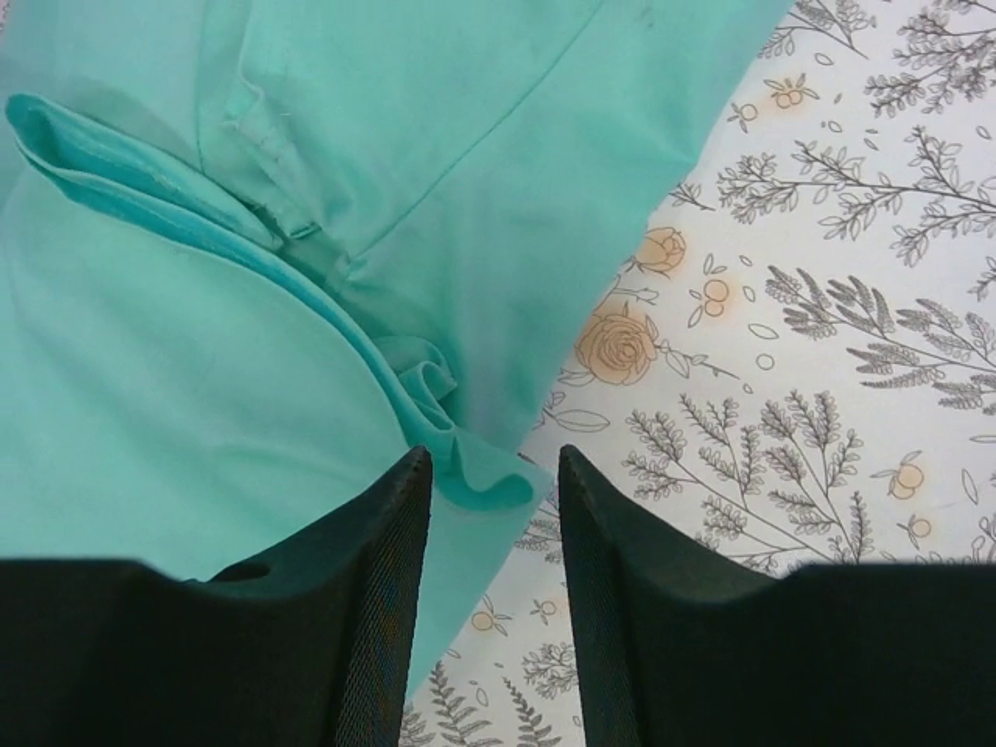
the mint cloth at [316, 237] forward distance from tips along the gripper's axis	10 cm
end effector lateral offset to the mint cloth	left 7 cm
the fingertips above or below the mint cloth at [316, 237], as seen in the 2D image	below
